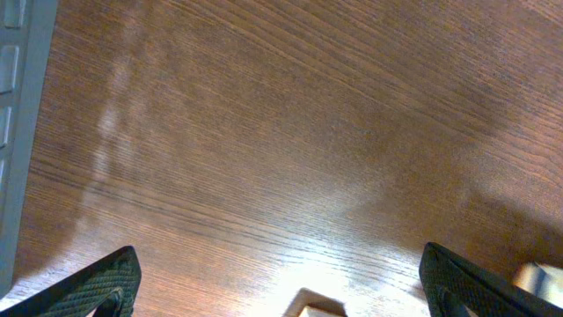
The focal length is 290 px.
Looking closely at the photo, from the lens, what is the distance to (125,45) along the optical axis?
204 mm

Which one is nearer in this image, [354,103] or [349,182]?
[354,103]

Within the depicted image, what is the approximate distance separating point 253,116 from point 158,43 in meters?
0.086

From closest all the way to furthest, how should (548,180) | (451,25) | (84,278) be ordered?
(84,278) < (451,25) < (548,180)

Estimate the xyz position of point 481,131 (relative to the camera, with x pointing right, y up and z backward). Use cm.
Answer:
(16.9, 2.3, -24.0)

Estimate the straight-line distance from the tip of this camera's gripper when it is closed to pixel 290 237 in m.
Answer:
0.174

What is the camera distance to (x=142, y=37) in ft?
0.664

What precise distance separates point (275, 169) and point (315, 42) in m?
0.104

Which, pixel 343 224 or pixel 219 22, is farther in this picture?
pixel 343 224

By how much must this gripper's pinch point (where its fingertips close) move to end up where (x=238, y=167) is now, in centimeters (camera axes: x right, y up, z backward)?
(-3.6, 2.6, -14.4)

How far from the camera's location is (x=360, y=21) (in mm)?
207

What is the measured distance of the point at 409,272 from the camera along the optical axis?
0.940ft

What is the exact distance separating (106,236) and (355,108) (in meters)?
0.245

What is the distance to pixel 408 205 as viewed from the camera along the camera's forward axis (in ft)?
0.854

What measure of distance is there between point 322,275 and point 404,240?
86 millimetres

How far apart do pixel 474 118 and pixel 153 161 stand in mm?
268

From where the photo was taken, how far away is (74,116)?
0.218 m

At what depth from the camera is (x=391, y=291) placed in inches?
11.56

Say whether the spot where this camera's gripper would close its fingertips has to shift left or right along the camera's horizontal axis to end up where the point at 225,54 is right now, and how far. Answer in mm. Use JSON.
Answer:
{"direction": "left", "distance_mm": 41}

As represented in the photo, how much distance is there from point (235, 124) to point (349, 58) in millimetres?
101

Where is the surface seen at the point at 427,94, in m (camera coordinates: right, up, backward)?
(0.115, 0.051, -0.227)

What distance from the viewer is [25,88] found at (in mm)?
182

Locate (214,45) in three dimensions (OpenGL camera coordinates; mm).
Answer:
(-50, 83, -207)

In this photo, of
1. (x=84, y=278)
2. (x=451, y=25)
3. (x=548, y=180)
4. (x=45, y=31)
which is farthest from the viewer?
(x=548, y=180)

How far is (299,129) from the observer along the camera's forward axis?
231 mm

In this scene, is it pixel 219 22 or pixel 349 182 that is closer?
pixel 219 22

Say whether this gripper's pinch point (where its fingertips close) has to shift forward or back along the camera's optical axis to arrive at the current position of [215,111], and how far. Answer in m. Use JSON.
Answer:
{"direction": "forward", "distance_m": 0.128}
